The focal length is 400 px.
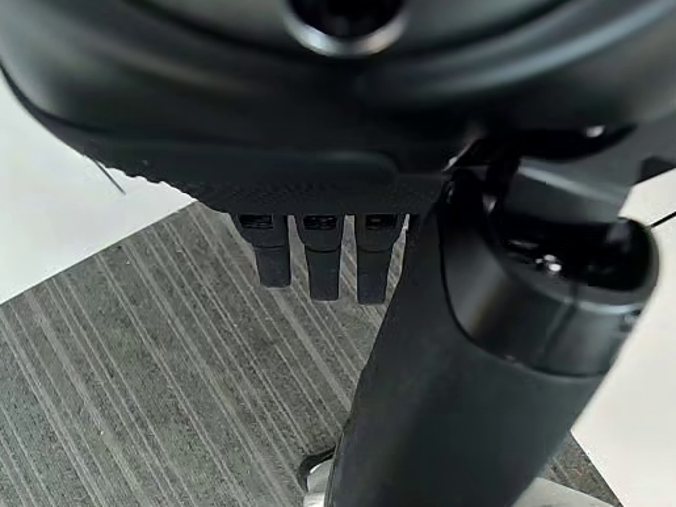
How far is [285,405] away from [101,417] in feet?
0.814

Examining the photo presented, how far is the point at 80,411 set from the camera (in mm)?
542

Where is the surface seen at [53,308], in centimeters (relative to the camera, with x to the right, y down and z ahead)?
(-41.0, 8.0, 58.4)

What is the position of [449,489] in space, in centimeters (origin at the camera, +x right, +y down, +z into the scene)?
(2.1, 4.4, 7.0)

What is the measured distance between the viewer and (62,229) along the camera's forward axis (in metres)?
0.535

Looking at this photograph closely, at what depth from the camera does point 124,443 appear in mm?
532

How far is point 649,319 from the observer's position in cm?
34.5

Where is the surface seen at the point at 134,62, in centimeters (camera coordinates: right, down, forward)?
(-2.4, -2.3, 5.0)

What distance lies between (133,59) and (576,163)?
5.9 centimetres

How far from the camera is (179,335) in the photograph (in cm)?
58.1

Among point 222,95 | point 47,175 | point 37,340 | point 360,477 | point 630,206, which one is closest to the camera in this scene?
point 222,95

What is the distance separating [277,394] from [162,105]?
1.835ft

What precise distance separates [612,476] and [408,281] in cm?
66.9

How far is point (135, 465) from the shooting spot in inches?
20.66

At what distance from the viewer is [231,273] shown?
0.615 meters

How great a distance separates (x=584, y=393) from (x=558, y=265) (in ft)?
0.068

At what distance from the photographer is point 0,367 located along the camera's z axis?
1.822 ft

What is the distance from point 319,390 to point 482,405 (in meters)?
0.539

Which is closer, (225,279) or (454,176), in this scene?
(454,176)

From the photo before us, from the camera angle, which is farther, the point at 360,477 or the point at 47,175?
the point at 47,175

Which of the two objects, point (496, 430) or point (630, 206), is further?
point (630, 206)

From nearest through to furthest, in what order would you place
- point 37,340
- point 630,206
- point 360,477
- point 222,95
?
1. point 222,95
2. point 360,477
3. point 630,206
4. point 37,340

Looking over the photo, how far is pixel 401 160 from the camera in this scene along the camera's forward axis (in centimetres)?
6.1
